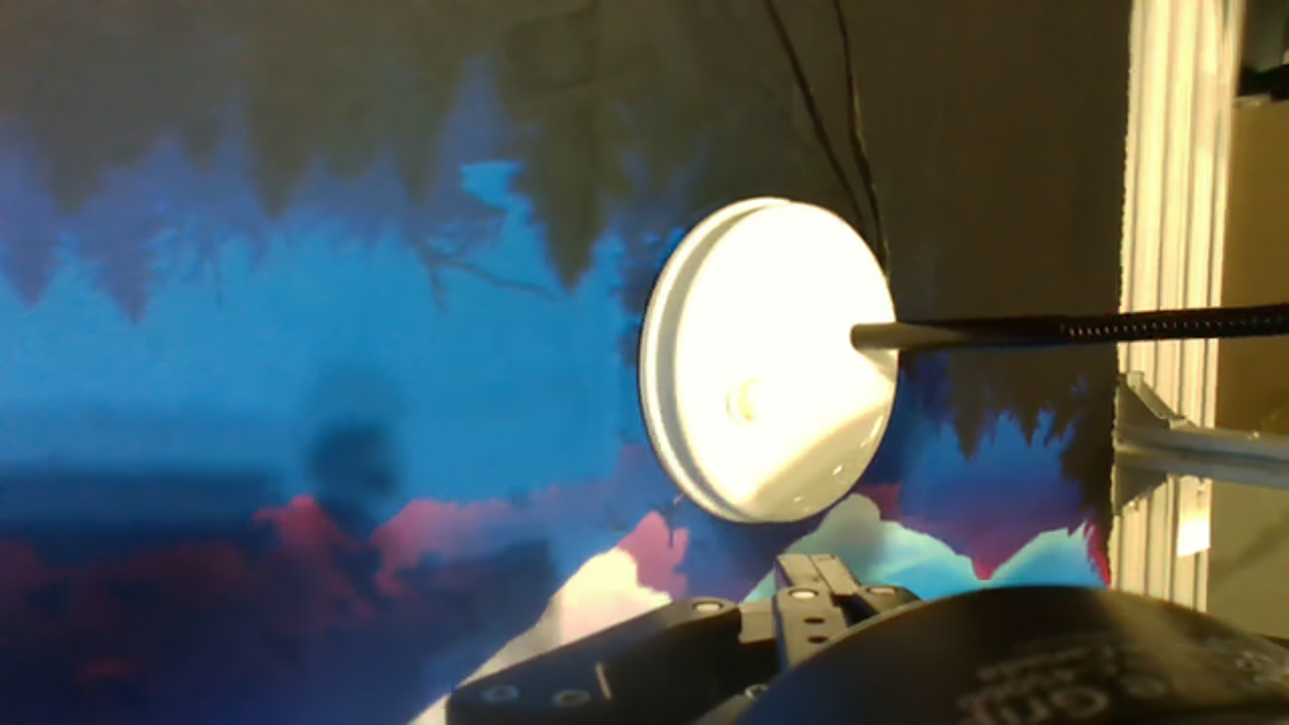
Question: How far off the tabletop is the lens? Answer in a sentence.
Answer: The lens's height over the tabletop is 29.4 centimetres.

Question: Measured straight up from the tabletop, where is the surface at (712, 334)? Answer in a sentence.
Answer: Relative to the tabletop, the height of the surface at (712, 334) is 2.3 centimetres.

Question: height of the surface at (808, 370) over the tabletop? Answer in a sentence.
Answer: Relative to the tabletop, the height of the surface at (808, 370) is 2.6 centimetres.

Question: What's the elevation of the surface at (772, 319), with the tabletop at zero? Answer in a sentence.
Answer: The surface at (772, 319) is 2.5 centimetres above the tabletop.

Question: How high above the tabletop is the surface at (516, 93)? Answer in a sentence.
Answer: The surface at (516, 93) is 0.0 centimetres above the tabletop.

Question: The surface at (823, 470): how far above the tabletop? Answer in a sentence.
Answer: The surface at (823, 470) is 2.4 centimetres above the tabletop.

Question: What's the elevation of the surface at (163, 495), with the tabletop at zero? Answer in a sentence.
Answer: The surface at (163, 495) is 0.0 centimetres above the tabletop.

